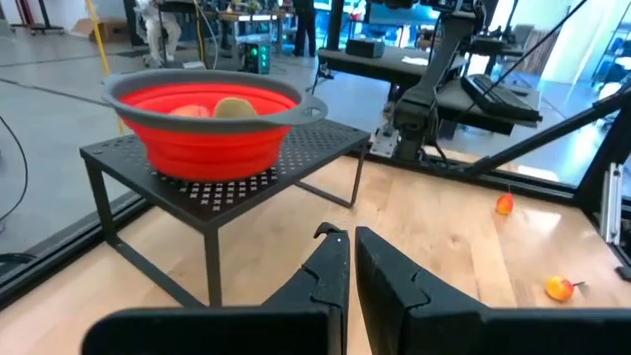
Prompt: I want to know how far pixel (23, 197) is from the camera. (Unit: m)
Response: Approx. 1.890 meters.

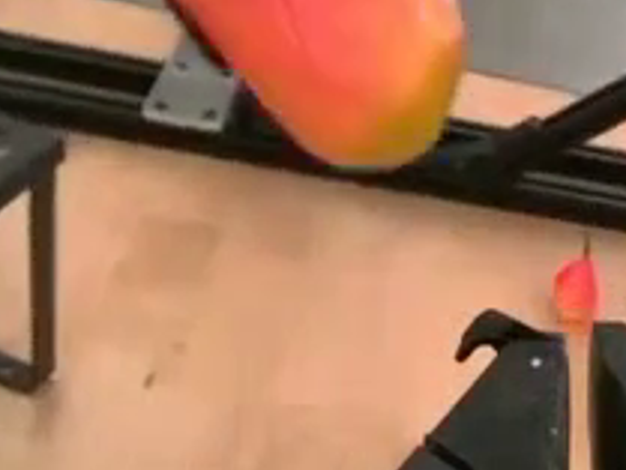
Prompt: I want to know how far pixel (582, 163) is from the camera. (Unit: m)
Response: Approx. 0.657 meters.

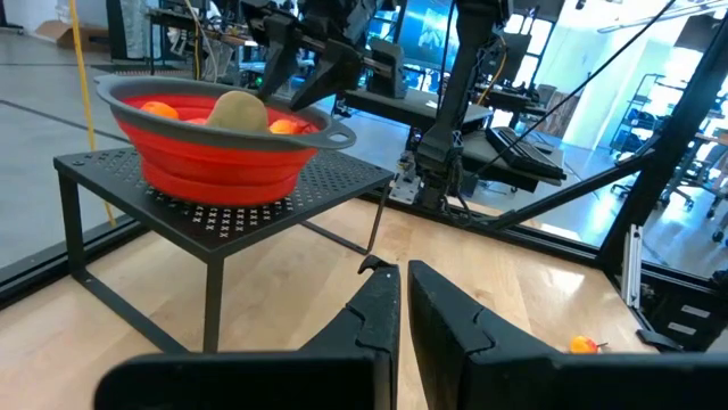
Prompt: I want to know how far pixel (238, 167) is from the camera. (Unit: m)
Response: Approx. 0.281 meters.

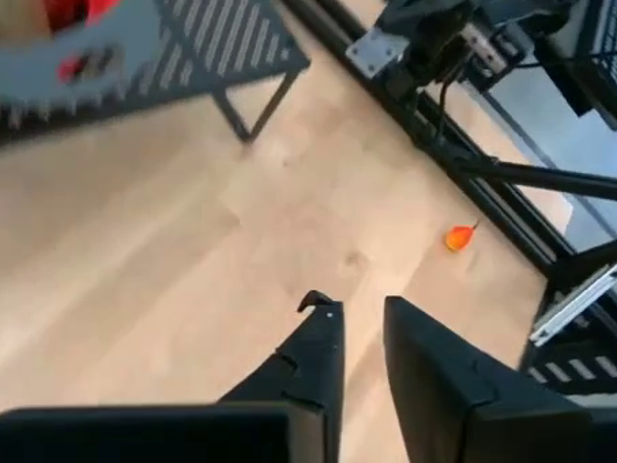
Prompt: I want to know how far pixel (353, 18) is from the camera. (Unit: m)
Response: Approx. 0.623 meters.

